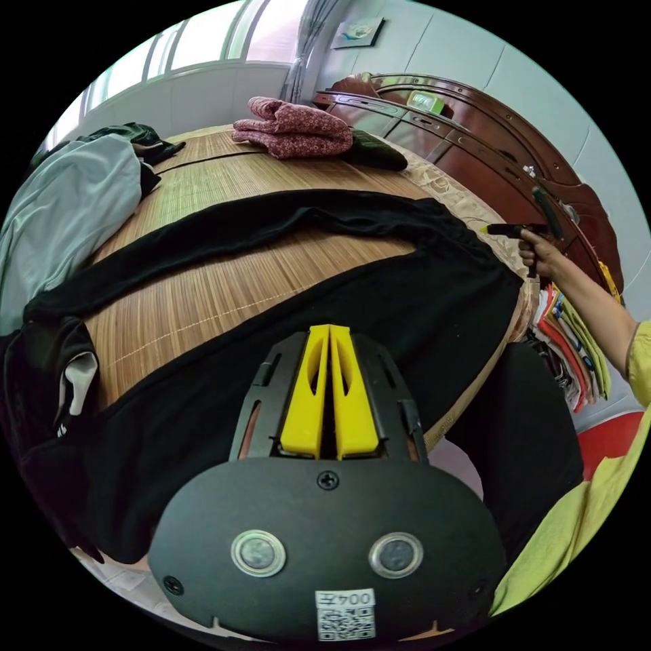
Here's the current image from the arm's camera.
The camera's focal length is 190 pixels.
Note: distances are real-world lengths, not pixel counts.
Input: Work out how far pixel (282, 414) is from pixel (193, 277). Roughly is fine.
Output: 21cm.
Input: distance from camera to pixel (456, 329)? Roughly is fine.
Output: 22cm.
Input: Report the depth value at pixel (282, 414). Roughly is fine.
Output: 7cm.
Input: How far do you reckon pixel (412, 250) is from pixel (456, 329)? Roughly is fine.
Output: 17cm.
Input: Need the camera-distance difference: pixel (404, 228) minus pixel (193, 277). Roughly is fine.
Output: 12cm.
